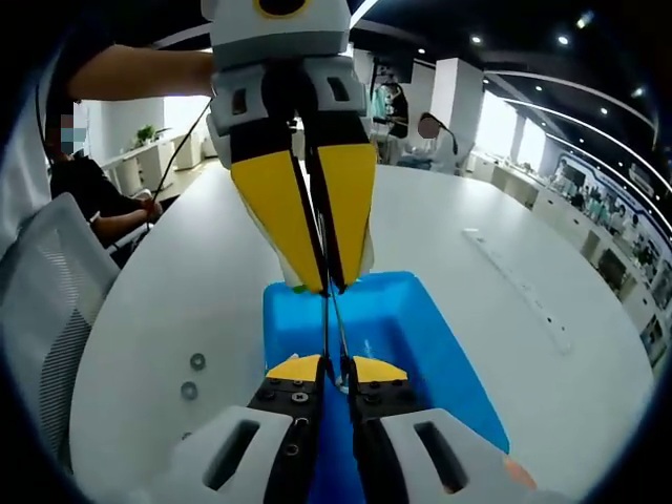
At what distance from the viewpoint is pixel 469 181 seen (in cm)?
75.4

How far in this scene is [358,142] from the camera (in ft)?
0.24

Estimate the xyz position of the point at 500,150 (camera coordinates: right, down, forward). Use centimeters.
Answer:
(344.4, -225.8, 336.5)

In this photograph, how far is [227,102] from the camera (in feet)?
0.24

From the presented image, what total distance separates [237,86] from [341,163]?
0.07m

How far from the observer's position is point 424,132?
74.05 inches

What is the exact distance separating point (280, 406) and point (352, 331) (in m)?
0.13

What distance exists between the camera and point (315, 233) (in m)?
0.07

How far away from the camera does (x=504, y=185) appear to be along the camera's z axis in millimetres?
2148

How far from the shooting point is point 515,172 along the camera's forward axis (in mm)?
2052

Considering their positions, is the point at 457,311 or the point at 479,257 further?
the point at 479,257

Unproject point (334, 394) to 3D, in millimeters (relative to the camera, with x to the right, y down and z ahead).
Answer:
(-2, 99, 139)

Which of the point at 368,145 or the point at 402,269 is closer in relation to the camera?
the point at 368,145

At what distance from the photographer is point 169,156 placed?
2333 millimetres

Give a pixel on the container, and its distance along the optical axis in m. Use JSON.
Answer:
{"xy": [421, 347], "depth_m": 0.156}

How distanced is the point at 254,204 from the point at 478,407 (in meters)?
0.16

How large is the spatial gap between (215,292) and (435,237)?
0.32 metres

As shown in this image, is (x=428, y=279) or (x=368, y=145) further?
(x=428, y=279)
